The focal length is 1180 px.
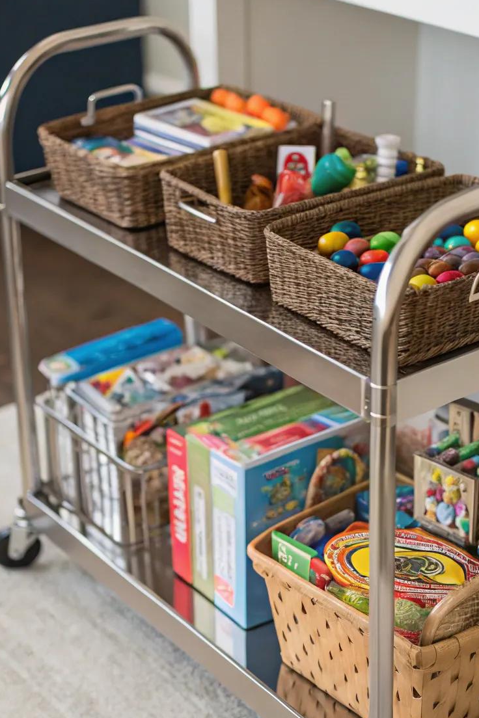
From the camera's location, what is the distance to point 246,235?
54.5 inches

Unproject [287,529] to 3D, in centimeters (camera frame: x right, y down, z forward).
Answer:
(6, 22, 151)

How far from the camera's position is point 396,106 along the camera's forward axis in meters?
2.13

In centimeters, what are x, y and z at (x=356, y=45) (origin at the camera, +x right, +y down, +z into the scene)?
(20, -54, 206)

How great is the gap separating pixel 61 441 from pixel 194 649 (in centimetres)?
48

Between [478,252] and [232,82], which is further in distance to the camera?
[232,82]

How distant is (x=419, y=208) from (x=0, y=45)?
224 centimetres

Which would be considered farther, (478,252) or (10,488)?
(10,488)

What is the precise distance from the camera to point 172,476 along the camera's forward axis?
1.67m

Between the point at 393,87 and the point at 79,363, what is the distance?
0.75 m

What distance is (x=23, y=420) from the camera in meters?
1.87

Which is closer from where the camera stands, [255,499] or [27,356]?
[255,499]

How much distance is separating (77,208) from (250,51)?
55 centimetres

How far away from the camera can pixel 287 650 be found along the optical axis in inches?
59.8

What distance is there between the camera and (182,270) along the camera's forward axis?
1.46 m

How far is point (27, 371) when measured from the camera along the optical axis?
6.02 ft

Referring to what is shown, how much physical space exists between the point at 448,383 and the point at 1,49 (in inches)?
99.5

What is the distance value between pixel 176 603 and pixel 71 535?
0.78 ft

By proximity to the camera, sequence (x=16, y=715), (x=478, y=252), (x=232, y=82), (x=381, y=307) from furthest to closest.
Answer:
1. (x=232, y=82)
2. (x=16, y=715)
3. (x=478, y=252)
4. (x=381, y=307)

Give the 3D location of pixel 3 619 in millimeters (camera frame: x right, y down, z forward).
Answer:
(-367, 406, 1843)

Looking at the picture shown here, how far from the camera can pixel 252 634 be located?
1604 millimetres

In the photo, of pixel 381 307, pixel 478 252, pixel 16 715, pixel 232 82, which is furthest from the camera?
pixel 232 82

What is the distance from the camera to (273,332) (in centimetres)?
130
